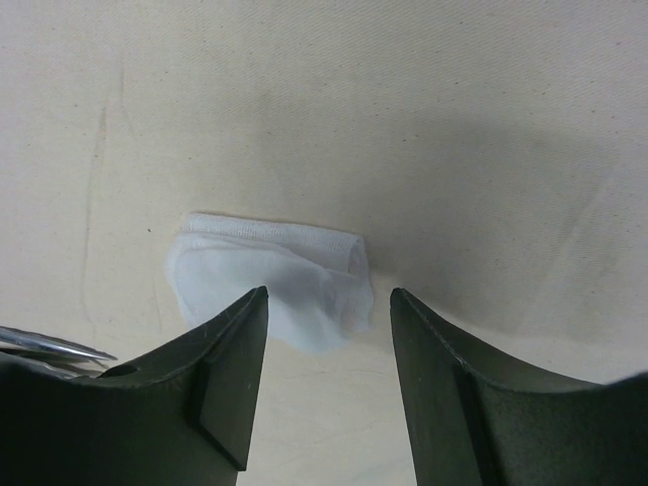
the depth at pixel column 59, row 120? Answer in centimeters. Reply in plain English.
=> Seen from the camera, pixel column 59, row 120 lies at a depth of 14.4 centimeters.
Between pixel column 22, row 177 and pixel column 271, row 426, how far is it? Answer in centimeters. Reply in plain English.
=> Going straight from pixel column 271, row 426 to pixel column 22, row 177 covers 17.2 centimeters.
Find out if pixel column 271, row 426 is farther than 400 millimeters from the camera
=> no
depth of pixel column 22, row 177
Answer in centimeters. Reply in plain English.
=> In camera coordinates, pixel column 22, row 177 has a depth of 16.4 centimeters.
